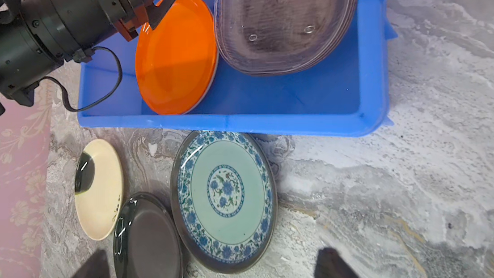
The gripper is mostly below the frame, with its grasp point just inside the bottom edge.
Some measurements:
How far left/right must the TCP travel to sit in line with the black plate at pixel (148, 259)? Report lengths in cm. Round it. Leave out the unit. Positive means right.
-8
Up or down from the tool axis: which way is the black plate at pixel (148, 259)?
down
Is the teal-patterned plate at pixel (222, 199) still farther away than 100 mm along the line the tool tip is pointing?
yes
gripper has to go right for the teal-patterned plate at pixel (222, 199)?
yes
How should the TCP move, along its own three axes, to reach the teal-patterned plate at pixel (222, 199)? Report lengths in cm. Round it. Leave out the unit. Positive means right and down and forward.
1, 17, 20
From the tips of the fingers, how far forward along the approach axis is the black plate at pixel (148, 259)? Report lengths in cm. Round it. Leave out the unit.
21
